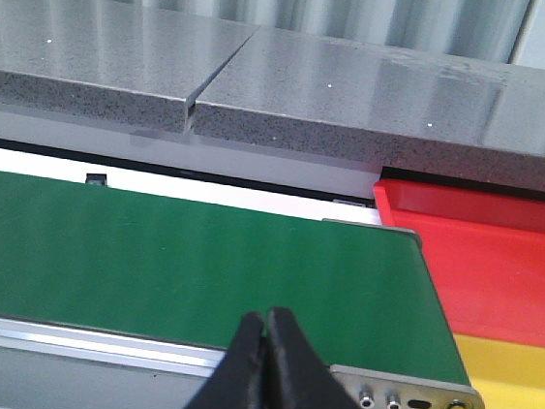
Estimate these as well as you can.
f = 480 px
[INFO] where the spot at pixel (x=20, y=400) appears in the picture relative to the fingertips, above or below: below
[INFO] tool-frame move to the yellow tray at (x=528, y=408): right: 17 cm / down: 16 cm / forward: 16 cm
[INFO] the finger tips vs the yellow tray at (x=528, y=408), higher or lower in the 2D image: higher
